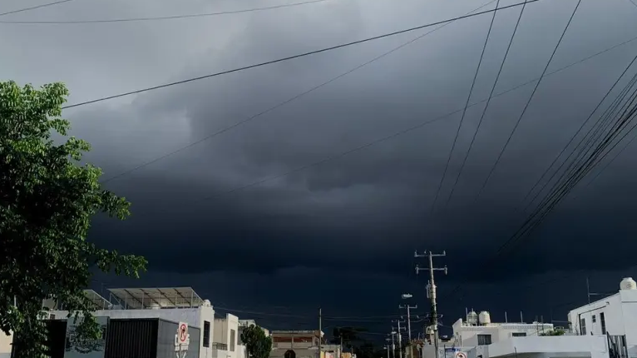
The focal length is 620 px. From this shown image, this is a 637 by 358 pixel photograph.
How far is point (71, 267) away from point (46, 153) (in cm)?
184

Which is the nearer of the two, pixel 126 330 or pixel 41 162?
pixel 41 162

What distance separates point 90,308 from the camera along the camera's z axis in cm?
1143

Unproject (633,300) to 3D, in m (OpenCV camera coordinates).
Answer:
(19.39, 7.47, 38.36)

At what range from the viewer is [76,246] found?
9.23 m

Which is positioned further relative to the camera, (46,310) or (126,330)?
(126,330)

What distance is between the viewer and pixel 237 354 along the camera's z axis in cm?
5536

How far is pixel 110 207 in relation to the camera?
12.1m

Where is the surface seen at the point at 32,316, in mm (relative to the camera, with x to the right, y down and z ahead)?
(-4203, 2025, 9013)

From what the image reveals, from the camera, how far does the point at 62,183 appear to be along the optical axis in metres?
9.53

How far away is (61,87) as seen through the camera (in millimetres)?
10524

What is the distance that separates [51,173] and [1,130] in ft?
3.05

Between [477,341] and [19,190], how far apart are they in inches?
2323

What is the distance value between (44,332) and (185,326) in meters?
12.5

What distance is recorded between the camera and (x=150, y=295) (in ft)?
162

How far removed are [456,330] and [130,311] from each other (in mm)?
39321

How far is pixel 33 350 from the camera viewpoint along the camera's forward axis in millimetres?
9186

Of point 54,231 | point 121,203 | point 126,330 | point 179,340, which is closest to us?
point 54,231

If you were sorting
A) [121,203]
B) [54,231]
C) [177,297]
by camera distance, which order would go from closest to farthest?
[54,231], [121,203], [177,297]

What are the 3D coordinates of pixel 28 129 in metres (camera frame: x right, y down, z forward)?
(-4.56, -0.78, 9.76)

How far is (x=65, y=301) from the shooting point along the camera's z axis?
34.6ft

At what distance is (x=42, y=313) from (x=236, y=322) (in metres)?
47.1

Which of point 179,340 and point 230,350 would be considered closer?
point 179,340
